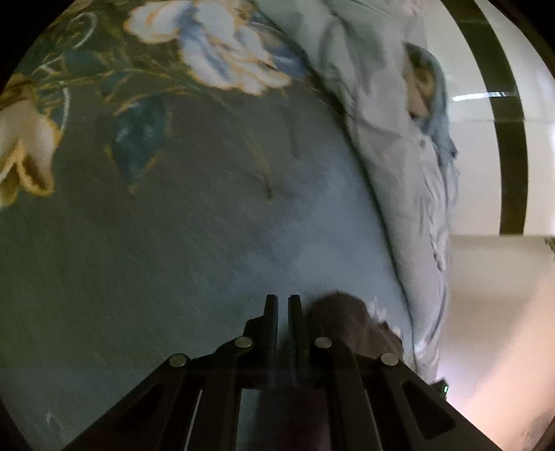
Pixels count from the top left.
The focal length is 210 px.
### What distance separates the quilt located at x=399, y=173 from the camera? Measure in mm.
~206 mm

